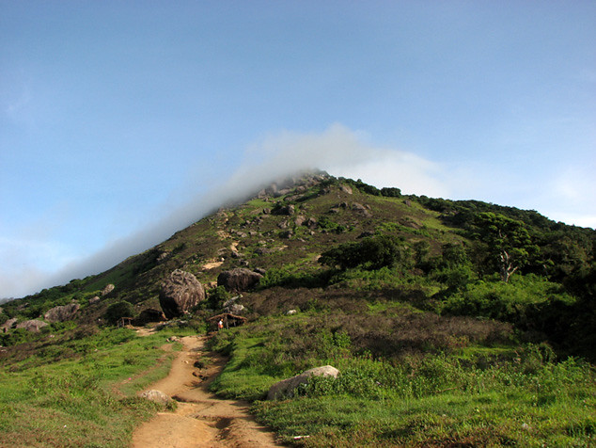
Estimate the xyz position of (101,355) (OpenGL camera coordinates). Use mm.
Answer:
(-12607, -8435, -22922)

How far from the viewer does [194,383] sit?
1805 centimetres

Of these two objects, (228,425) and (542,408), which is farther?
(228,425)

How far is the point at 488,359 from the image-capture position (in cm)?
1295

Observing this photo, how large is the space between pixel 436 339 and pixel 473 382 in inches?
262

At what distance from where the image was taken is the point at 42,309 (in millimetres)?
64188

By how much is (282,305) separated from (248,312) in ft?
11.6

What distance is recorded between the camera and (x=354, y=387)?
10992 millimetres

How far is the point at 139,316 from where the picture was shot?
139ft

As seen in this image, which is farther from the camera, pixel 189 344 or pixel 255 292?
pixel 255 292

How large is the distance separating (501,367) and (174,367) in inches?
678

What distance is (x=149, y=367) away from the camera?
777 inches

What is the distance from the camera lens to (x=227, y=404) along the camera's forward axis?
12.9m

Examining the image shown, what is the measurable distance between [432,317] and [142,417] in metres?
17.2

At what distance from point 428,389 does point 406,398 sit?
2.91ft

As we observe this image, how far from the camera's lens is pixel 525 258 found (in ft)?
115

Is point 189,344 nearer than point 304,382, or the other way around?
point 304,382

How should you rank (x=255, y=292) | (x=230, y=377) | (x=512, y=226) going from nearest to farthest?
(x=230, y=377) < (x=512, y=226) < (x=255, y=292)

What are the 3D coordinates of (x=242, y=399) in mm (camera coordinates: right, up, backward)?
(-2102, -6588, -13391)

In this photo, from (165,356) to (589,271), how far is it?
2576 centimetres

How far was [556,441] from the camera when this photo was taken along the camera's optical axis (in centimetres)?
487

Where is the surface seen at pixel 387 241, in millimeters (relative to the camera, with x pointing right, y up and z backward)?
(11777, -2281, -46750)

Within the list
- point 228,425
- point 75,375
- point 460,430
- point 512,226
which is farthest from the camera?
point 512,226
